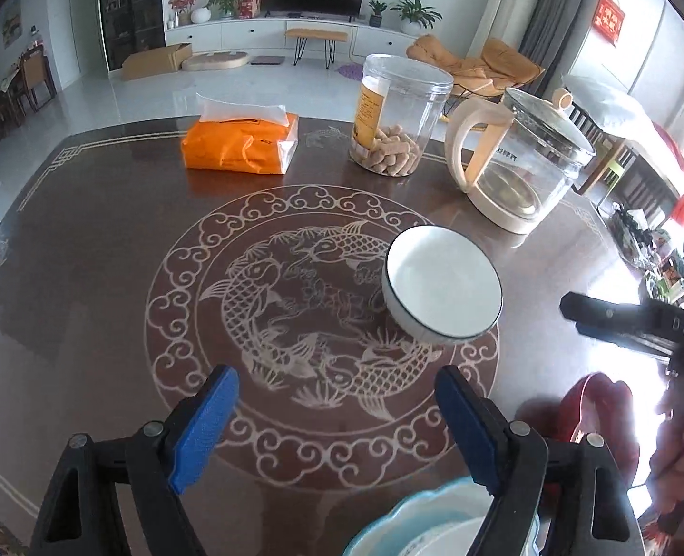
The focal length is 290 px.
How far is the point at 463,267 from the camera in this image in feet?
0.880

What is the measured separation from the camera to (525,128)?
270 millimetres

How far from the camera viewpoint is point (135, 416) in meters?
0.184

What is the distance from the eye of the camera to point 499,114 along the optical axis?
0.916 ft

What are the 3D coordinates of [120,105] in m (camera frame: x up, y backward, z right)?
(1.362, -1.471, -1.693)

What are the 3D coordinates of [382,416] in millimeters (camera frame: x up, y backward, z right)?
(-115, -224, 34)

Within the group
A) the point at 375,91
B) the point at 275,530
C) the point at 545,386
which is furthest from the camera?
the point at 375,91

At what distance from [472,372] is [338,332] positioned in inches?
5.43

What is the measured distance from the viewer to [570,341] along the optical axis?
29.6 centimetres

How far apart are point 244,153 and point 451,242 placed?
265 mm

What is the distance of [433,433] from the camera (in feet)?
0.722

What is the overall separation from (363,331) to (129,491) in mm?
264

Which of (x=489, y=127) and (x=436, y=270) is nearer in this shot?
(x=436, y=270)

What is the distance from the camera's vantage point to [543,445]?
0.189 ft

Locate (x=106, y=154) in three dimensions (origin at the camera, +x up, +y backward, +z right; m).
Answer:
(0.222, -0.353, -0.408)

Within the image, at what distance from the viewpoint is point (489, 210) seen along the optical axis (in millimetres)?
375

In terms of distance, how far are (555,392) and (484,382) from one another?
0.113 meters

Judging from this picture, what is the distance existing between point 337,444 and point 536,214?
41.6 cm

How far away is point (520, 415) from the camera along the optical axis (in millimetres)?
237

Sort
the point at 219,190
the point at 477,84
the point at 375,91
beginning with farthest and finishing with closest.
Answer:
the point at 477,84 > the point at 219,190 > the point at 375,91

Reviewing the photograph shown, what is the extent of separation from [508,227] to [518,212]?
29 mm

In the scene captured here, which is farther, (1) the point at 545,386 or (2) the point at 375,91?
(2) the point at 375,91
